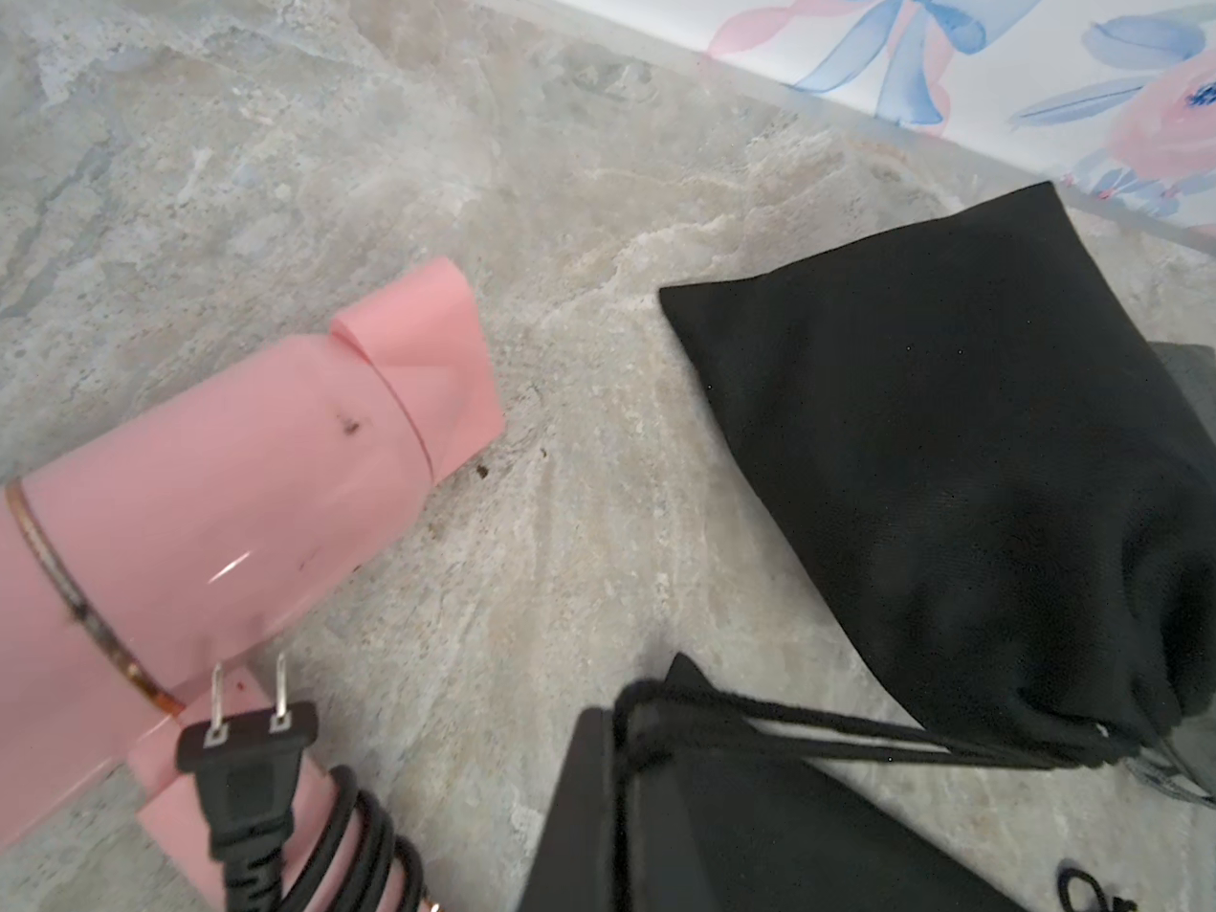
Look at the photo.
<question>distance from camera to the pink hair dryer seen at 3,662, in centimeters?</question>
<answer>13.0 centimeters</answer>
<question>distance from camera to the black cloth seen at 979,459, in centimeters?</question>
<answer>23.5 centimeters</answer>
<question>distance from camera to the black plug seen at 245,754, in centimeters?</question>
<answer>14.0 centimeters</answer>
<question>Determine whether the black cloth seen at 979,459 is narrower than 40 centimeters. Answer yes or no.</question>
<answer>yes</answer>
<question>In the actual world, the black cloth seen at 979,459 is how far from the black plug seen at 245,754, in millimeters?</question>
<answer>239 millimeters</answer>
